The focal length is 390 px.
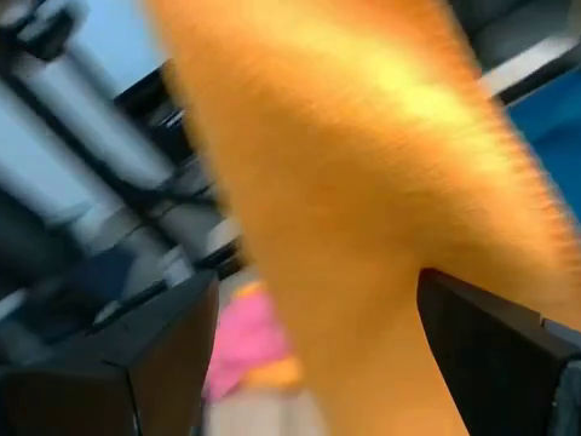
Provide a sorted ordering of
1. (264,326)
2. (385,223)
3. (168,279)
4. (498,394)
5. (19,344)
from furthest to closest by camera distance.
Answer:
1. (19,344)
2. (168,279)
3. (264,326)
4. (385,223)
5. (498,394)

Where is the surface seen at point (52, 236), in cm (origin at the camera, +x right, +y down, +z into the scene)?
(-123.0, 9.7, 200.5)

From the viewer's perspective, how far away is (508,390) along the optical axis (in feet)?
0.23

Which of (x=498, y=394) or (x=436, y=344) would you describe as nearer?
(x=498, y=394)

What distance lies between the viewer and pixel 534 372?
0.06 metres

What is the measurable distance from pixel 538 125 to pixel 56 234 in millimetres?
2147

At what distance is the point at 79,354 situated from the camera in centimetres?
6.1

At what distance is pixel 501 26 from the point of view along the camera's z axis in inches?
102.51

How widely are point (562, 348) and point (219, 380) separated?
22.15 inches

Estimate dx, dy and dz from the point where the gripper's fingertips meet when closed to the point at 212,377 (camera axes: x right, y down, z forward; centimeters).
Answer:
(-12.4, 21.6, 46.6)

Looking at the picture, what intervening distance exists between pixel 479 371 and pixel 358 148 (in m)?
0.06

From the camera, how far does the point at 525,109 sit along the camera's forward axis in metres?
0.58

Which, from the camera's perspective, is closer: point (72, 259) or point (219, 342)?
point (219, 342)

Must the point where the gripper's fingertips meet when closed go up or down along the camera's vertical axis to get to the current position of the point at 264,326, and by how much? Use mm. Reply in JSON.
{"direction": "down", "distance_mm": 137}

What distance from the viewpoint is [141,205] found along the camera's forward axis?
0.63 meters

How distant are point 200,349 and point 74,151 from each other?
553 mm

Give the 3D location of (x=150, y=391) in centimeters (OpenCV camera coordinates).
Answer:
(-2.3, 2.9, 6.5)

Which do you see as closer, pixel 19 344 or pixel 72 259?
pixel 19 344

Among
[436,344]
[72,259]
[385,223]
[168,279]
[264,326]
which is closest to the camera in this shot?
[436,344]

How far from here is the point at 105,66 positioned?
300.9cm

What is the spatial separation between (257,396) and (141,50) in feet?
10.31

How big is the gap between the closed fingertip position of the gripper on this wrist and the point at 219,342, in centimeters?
52.0

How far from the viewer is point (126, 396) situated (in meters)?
0.06

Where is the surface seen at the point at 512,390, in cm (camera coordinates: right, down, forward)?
(3.9, 3.0, 6.9)

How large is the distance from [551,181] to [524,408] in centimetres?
56.2

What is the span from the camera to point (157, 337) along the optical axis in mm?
67

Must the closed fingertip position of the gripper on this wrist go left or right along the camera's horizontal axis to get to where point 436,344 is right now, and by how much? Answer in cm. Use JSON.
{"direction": "right", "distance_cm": 2.6}
